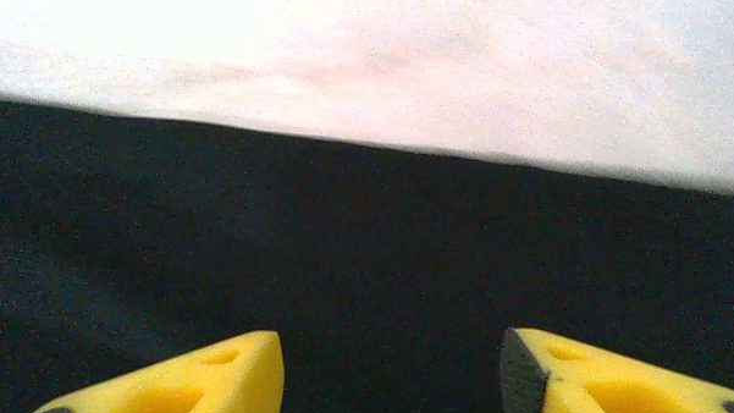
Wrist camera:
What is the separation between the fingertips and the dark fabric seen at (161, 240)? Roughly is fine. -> 16 cm
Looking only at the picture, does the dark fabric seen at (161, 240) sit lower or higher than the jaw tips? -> higher
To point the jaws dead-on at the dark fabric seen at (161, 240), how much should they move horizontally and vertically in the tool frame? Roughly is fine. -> left 10 cm; down 5 cm
